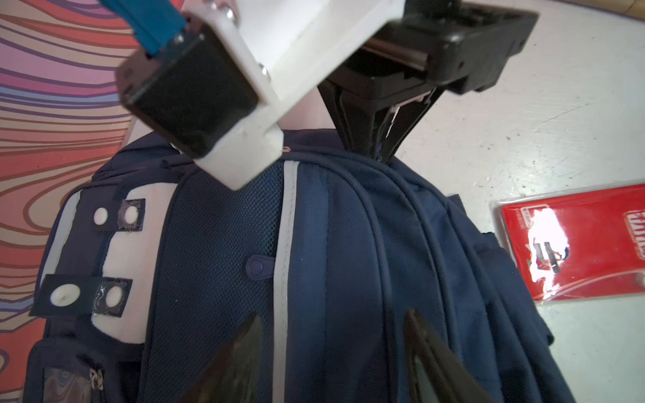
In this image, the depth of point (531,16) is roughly 9.2 cm.
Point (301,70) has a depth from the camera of 7.7 cm.
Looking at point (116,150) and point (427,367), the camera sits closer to point (427,367).
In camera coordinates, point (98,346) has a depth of 16.8 cm.
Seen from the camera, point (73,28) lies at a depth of 29.4 cm.
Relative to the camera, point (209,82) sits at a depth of 6.6 cm.
